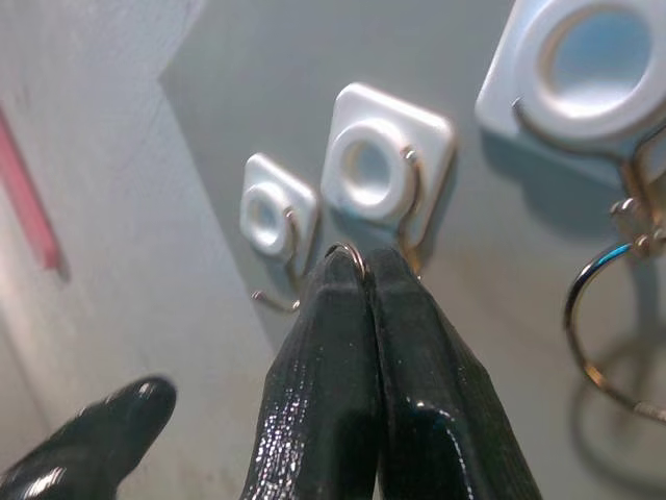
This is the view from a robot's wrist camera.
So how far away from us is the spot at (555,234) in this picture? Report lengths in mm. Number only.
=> 101
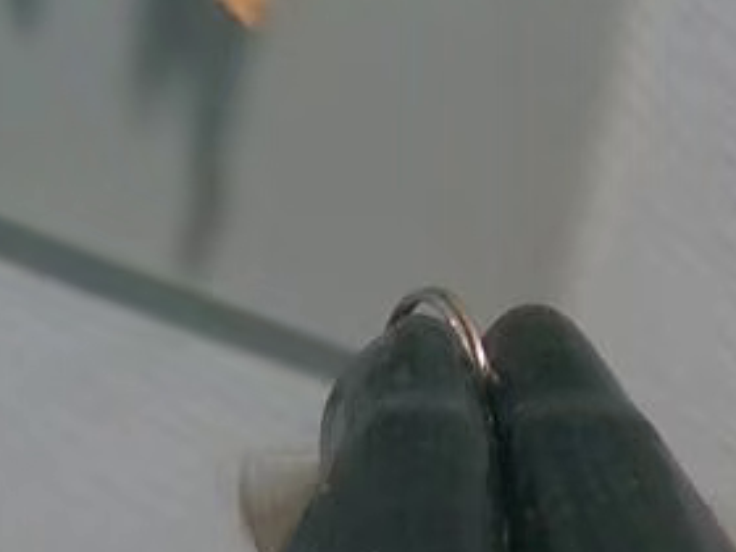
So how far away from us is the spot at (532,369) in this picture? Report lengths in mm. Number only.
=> 85
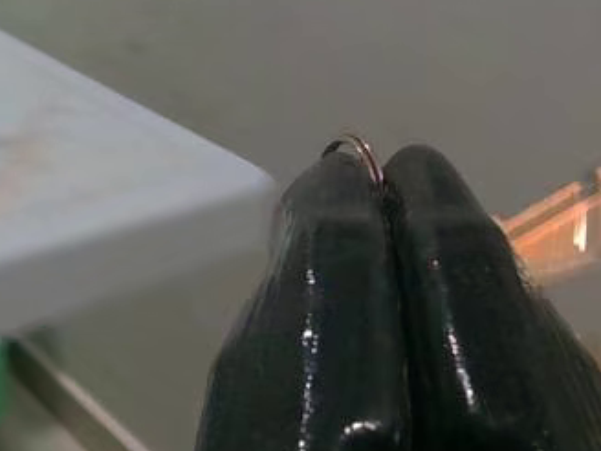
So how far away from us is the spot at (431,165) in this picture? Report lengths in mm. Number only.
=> 93
